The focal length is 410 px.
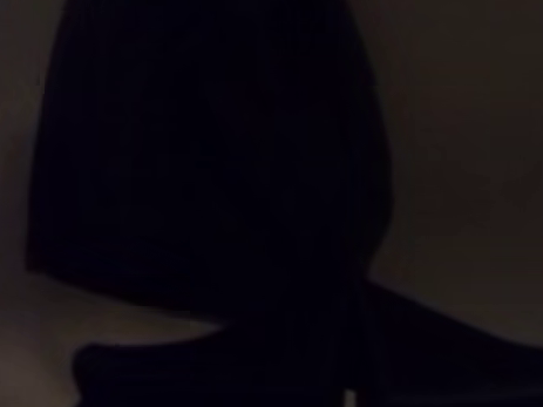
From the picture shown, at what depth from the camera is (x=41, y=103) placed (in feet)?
0.772

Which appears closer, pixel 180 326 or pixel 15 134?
pixel 180 326

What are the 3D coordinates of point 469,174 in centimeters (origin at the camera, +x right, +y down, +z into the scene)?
(8.0, -1.2, 15.0)

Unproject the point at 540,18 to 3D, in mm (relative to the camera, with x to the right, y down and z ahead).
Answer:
(122, -88, 144)

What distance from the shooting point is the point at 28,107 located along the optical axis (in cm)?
25.8

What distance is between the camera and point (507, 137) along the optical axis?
146 millimetres

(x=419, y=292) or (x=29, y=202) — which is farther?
(x=29, y=202)

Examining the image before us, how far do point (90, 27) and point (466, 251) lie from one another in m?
0.246

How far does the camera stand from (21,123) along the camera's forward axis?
25.9 cm

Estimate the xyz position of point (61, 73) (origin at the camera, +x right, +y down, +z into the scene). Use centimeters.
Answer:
(-13.8, -7.9, 22.5)

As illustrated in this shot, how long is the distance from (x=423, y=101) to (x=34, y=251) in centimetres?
23.2

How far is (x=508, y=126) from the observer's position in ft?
0.479

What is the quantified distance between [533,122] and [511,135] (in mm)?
12

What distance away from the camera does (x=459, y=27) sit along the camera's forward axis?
0.158 metres

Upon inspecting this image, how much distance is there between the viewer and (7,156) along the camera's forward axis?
0.259 m

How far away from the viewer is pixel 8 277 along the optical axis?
0.802ft

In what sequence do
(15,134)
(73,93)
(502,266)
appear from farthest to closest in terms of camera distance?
(15,134), (73,93), (502,266)

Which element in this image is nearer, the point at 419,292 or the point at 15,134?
the point at 419,292

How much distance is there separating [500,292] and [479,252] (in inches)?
0.75

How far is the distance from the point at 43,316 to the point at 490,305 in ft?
0.830

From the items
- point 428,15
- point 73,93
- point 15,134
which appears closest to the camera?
point 428,15

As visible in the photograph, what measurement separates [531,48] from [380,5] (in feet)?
0.247

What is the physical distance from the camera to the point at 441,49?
16.0 cm
